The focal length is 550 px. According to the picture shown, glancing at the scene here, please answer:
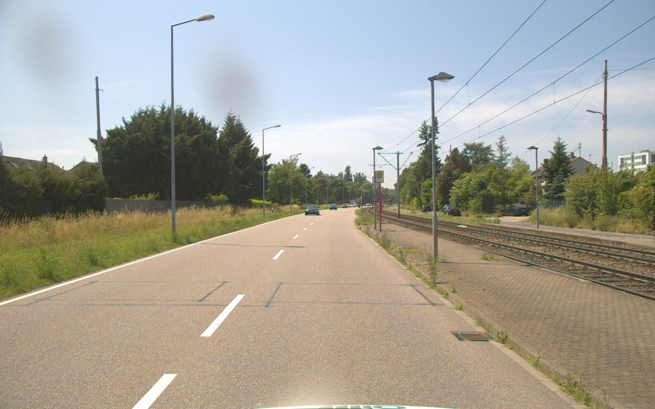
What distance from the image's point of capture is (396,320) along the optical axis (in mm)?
7535

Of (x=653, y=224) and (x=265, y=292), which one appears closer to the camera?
(x=265, y=292)

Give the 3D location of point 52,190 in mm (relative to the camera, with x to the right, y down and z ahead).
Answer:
(-17179, -630, 33722)

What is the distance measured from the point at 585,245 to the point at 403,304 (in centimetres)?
1561

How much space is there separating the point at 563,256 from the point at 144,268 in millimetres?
11589

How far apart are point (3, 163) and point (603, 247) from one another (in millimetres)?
29172

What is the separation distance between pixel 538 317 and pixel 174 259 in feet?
35.1

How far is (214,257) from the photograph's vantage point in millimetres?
15827

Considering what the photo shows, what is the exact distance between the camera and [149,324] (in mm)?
7077

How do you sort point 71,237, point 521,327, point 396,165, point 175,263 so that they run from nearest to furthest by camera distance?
point 521,327 → point 175,263 → point 71,237 → point 396,165

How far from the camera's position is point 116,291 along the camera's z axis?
9569mm

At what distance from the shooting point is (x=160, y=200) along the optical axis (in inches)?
2219

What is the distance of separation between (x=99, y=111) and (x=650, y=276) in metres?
38.5

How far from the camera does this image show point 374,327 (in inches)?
283

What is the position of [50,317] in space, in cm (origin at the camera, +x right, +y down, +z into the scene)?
(-384, 151, 749)

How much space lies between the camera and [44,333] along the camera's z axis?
257 inches

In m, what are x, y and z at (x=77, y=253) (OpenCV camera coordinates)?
(-6.97, 1.36, 15.06)

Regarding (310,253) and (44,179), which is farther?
(44,179)

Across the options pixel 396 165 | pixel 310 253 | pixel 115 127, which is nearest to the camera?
pixel 310 253

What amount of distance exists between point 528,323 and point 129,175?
53274 millimetres

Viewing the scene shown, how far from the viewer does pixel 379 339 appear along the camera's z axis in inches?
255

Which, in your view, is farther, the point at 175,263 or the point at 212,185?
the point at 212,185

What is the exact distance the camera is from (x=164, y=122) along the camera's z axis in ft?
179
